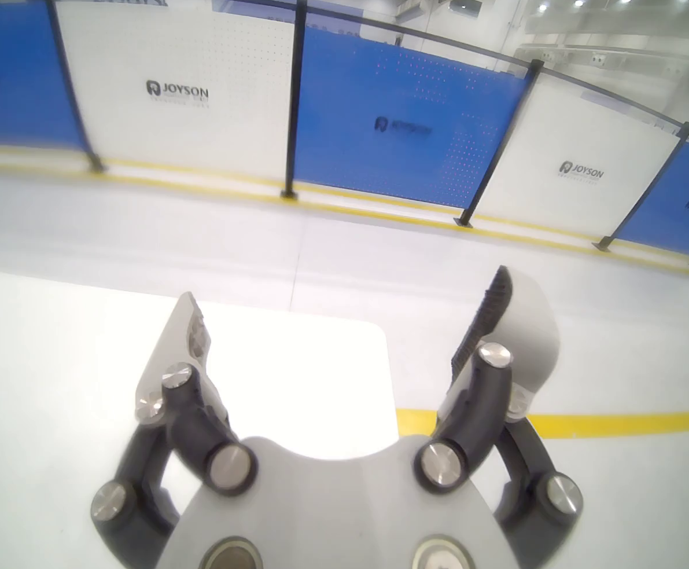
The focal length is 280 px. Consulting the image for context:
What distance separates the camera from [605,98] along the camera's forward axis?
5.475 ft

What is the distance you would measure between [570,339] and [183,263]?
2.12 meters

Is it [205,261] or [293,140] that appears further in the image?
[293,140]

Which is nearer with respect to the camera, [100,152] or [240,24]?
[240,24]

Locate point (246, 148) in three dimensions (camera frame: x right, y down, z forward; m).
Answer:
(-0.690, -0.959, 1.923)

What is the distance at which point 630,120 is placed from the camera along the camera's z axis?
5.705ft

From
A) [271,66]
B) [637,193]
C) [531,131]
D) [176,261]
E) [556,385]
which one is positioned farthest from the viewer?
[637,193]

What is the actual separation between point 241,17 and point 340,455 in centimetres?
209.9

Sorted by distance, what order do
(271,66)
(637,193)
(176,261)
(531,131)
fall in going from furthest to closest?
1. (637,193)
2. (531,131)
3. (271,66)
4. (176,261)

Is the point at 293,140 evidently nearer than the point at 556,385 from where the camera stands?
No

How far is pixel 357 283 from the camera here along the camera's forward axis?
152.4 cm

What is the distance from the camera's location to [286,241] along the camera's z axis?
5.523ft

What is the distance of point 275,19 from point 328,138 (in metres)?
0.70

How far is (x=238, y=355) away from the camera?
1.365ft

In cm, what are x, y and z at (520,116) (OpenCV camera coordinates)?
(119.7, -114.3, 177.9)

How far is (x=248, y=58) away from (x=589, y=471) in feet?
8.61

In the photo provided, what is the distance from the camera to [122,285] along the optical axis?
1270mm

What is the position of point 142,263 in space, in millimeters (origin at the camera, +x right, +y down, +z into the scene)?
(-1019, -108, 1385)

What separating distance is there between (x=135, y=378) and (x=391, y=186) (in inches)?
81.69

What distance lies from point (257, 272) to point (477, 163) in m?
1.75

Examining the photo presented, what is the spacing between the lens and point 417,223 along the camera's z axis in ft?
6.82

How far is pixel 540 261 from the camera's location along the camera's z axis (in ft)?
6.52

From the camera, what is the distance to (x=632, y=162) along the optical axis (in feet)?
6.35
